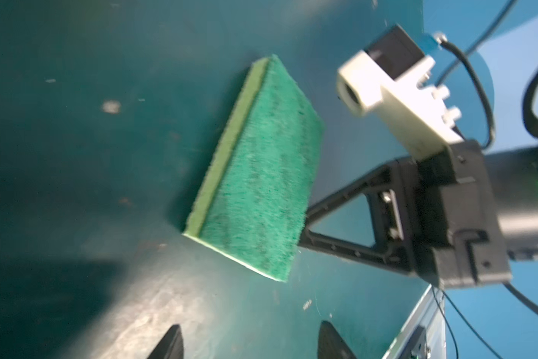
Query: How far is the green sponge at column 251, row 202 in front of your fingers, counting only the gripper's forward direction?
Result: Roughly 6.0 centimeters.
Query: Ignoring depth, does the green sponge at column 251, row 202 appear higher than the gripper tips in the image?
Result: Yes.
